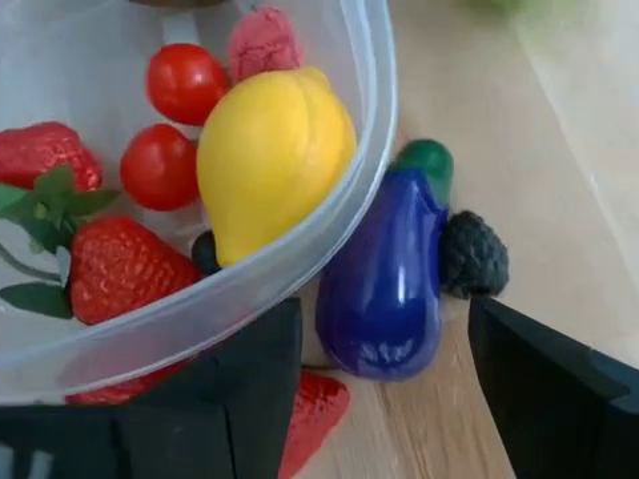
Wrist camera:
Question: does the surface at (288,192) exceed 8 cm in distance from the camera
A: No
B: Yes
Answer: B

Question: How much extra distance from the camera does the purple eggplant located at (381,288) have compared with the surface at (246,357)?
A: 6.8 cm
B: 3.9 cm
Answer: B

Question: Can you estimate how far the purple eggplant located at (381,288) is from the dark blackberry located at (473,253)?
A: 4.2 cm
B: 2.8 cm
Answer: B

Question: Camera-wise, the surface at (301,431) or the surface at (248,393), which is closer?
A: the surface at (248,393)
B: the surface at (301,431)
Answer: A

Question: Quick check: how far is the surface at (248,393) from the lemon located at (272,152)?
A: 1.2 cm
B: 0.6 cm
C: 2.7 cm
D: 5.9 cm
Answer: D

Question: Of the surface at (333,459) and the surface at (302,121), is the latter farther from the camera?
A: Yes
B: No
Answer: B

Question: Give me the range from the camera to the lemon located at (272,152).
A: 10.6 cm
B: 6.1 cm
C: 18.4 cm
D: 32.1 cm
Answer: A

